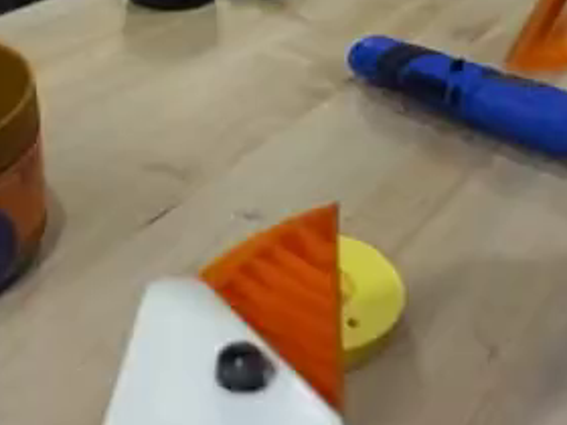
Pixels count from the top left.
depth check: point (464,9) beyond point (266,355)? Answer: yes
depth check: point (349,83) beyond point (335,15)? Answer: no
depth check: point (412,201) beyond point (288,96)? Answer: no
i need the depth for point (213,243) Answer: 44.1 cm, roughly.
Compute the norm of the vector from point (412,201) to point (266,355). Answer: My estimate is 33.7 cm.
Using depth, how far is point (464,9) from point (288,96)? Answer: Looks like 26.1 cm.
